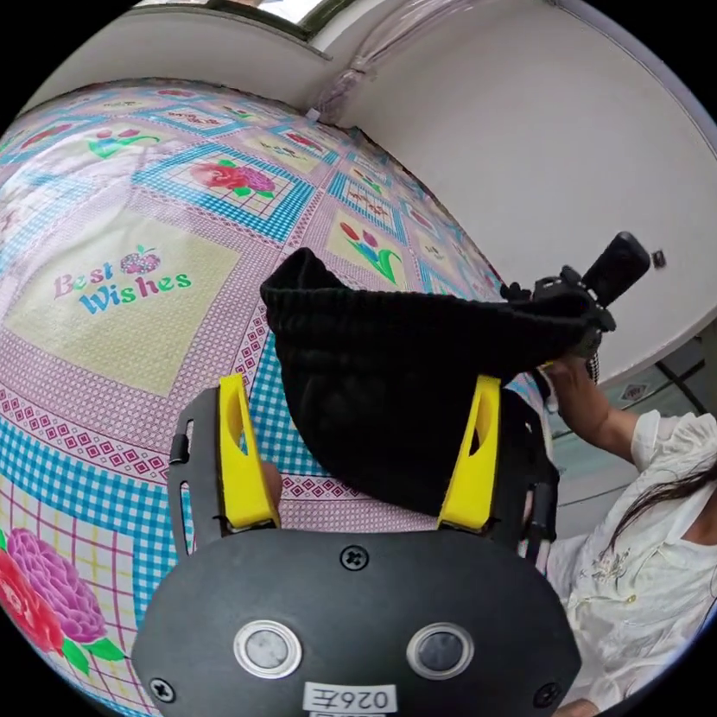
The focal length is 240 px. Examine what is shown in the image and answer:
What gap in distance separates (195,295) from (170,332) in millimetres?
45

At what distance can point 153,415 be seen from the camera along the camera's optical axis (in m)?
0.13

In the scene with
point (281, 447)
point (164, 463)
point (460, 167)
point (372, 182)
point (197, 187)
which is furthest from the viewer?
point (460, 167)

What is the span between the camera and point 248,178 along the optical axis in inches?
13.13

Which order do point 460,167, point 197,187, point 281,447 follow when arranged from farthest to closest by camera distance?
point 460,167 > point 197,187 > point 281,447

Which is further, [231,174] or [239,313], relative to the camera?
[231,174]

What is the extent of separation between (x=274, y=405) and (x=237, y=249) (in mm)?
187

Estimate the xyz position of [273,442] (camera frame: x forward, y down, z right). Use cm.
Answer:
(17.3, 6.4, -6.6)

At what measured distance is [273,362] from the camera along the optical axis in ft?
0.68

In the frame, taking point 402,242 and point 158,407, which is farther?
point 402,242

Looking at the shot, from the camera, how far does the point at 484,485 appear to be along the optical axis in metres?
0.07

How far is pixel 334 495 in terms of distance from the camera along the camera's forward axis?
0.18 m

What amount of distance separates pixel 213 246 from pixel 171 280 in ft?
0.23

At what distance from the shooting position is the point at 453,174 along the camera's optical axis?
3.567 feet

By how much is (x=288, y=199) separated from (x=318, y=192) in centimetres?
11.8

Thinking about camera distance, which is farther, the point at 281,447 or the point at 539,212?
the point at 539,212

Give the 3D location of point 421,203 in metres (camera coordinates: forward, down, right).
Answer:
(1.078, -0.793, 0.318)

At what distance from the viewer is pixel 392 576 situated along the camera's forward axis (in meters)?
0.04

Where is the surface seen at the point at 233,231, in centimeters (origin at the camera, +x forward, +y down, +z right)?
(25.5, -15.9, -15.3)

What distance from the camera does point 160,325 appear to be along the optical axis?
15.7 cm

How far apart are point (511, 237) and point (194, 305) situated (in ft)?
4.74

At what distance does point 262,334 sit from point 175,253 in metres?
0.13

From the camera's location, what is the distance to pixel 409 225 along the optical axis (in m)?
0.70
